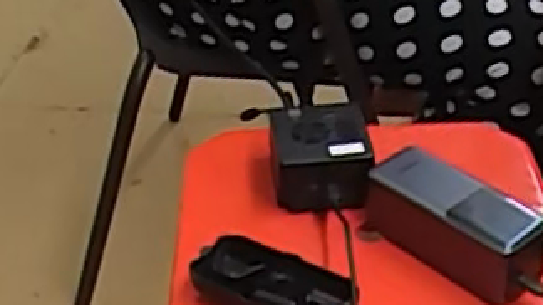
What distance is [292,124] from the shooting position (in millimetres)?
794

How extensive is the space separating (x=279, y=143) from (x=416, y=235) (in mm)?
135

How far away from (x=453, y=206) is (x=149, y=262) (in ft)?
3.42

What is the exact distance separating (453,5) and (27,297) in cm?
75.7

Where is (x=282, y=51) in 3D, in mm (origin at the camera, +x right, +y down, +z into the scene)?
(12, -114, 1113)

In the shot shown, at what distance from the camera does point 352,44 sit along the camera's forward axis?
1086mm

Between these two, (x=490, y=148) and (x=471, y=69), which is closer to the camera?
(x=490, y=148)

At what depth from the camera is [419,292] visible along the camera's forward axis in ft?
2.29

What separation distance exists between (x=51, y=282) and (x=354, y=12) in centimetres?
63.7

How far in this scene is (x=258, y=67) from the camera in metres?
1.15

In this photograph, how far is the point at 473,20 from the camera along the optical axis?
102.2 cm

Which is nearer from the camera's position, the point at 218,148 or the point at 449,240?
the point at 449,240

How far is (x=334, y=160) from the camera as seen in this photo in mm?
766

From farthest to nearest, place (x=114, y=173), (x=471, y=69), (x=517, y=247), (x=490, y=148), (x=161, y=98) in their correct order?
(x=161, y=98)
(x=114, y=173)
(x=471, y=69)
(x=490, y=148)
(x=517, y=247)

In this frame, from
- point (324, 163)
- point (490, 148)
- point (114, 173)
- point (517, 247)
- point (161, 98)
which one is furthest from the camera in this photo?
point (161, 98)

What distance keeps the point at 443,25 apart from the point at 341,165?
33.7cm

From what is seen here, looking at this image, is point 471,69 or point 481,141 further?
point 471,69

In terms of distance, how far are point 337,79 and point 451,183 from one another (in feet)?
1.47

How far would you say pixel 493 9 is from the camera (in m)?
1.03

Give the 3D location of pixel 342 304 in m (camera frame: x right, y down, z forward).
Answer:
(0.047, 0.099, 0.659)

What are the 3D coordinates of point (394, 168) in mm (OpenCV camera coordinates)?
(92, 12, 737)

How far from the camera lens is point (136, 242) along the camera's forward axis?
1.69 meters

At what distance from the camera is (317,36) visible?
107.6 centimetres
